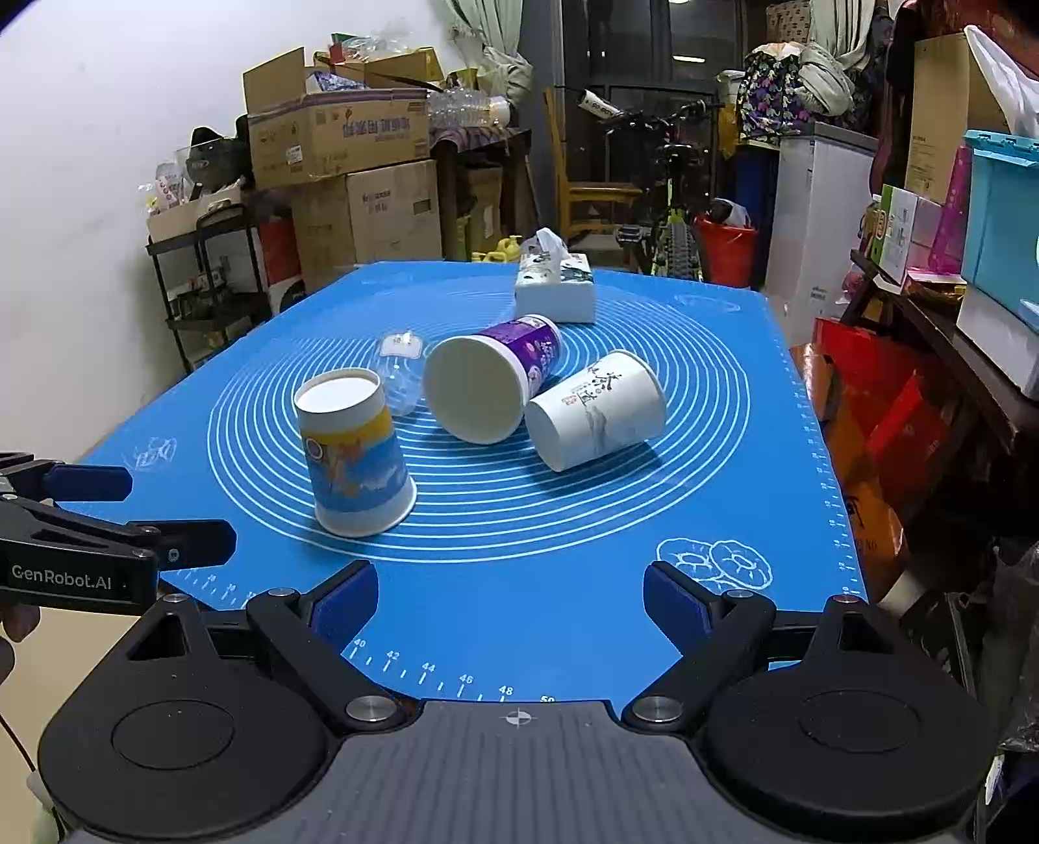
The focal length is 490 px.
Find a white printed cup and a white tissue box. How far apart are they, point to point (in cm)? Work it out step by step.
White printed cup: at (362, 485), depth: about 26.4 cm
White tissue box: at (568, 297), depth: about 51.2 cm
Gap in the image plane: about 23.8 cm
Depth gap = 51.2 - 26.4 = 24.8 cm
Distance = sqrt(gap in the image plane^2 + depth gap^2) = sqrt(23.8^2 + 24.8^2) = 34.4 cm
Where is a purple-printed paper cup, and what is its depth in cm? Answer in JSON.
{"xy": [481, 379], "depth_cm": 32.7}
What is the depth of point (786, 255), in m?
1.465
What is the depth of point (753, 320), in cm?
55.0
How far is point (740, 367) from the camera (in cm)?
44.4
